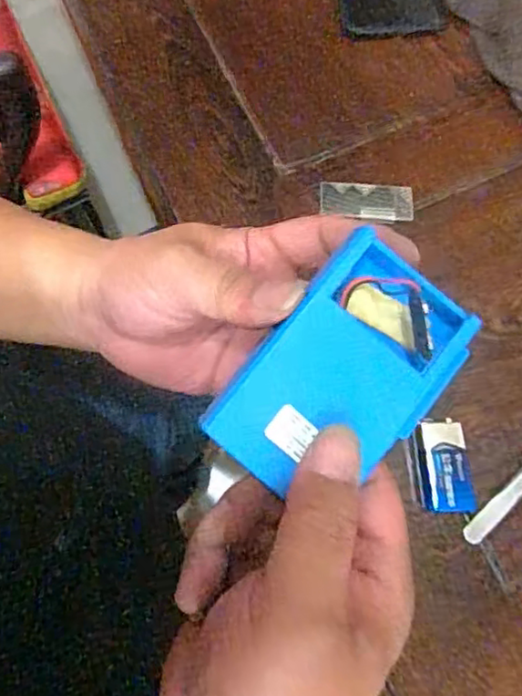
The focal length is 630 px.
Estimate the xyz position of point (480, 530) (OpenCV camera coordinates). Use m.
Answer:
(0.115, 0.091, 0.370)

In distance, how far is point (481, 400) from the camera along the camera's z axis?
1.281 feet

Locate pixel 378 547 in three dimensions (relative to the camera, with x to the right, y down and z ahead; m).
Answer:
(0.042, 0.070, 0.256)

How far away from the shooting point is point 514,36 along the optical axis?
1.396 feet

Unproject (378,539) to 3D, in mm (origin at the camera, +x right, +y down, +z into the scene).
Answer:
(43, 68, 258)

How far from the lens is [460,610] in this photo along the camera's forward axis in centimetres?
36.4

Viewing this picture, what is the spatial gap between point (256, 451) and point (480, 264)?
236 mm

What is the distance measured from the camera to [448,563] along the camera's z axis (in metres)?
0.370

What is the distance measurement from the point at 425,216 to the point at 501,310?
0.075 metres

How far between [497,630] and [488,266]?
0.202 m

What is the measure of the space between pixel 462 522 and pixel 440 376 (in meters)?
0.146

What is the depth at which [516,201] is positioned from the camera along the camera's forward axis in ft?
1.380

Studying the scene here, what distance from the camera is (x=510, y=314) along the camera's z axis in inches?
15.85

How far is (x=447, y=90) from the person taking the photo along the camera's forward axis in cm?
43.4

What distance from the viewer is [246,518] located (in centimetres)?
25.8

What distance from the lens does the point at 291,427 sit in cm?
24.8
